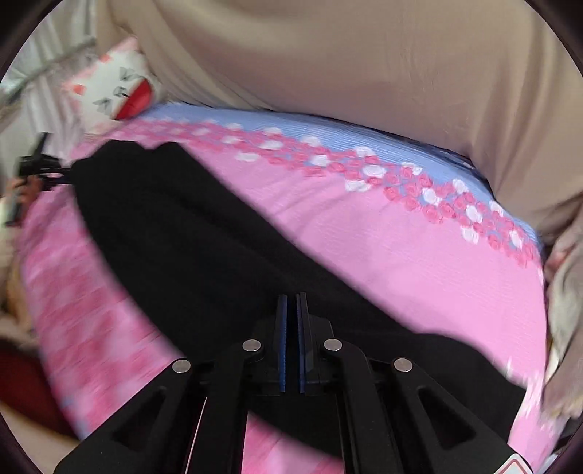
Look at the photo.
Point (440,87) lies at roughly twenty-one centimetres from the camera.
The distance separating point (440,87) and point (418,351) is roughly thirty-five centimetres.
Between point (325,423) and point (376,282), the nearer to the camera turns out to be point (325,423).
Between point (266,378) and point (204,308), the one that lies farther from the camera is point (204,308).
